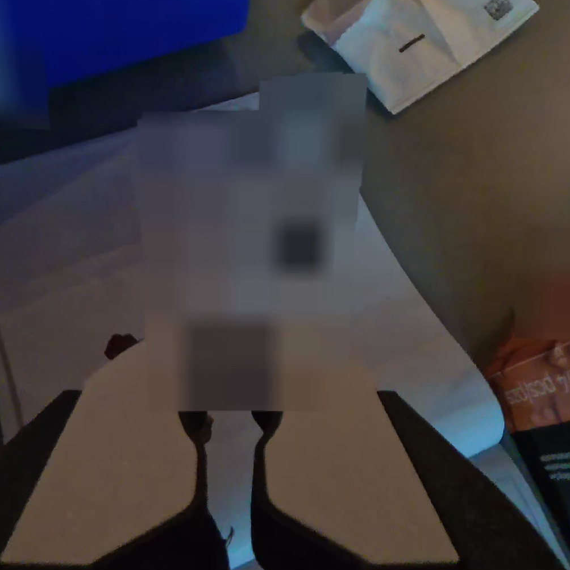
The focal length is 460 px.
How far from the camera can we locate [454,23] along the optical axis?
0.897ft

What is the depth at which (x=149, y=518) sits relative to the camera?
0.063 metres

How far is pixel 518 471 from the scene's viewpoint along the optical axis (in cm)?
17.8

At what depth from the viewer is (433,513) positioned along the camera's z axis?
2.70 inches

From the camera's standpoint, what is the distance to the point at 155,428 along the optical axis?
0.260 feet

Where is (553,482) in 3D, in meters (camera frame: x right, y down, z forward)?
(0.096, 0.074, 0.171)

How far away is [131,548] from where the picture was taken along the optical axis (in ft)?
0.189

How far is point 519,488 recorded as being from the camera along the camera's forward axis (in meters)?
0.175

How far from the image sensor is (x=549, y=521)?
17.3 cm

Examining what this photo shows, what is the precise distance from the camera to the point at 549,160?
0.253 meters
